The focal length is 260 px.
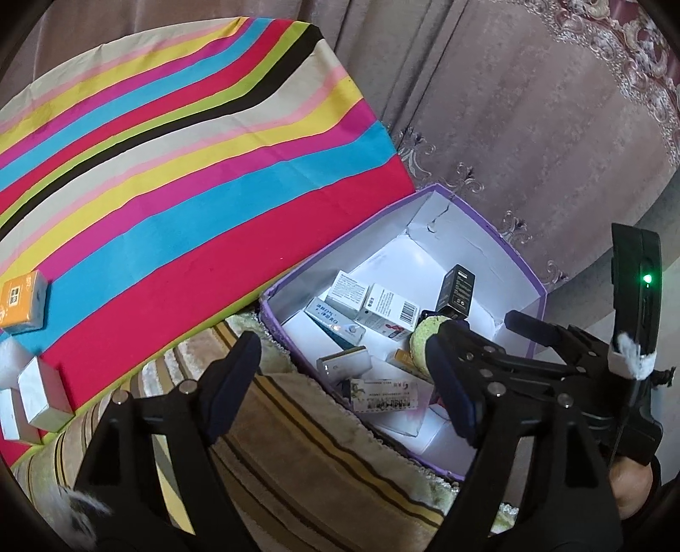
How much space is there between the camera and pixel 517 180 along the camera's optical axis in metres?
0.720

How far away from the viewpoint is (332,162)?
323mm

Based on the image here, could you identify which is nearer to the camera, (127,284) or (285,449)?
(285,449)

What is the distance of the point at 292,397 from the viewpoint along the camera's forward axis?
133 mm

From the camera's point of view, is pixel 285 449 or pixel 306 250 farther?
pixel 306 250

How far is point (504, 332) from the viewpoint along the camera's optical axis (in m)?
0.347

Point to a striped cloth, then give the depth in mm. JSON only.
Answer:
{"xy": [191, 170], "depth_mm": 254}

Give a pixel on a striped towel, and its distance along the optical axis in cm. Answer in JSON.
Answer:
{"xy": [319, 476], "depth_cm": 9.3}

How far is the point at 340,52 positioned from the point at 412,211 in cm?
49.0

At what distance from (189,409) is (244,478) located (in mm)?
56

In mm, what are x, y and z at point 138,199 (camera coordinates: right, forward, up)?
(-221, 213, 73)

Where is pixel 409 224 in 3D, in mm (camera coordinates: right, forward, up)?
(109, 418, 69)

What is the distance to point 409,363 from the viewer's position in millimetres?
279

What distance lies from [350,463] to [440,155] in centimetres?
101.7

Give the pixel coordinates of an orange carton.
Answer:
(24,302)

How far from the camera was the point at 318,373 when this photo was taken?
17.3 cm

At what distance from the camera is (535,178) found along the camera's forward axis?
0.668m

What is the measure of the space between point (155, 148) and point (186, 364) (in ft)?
0.991

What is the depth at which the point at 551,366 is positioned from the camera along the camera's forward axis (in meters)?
0.099
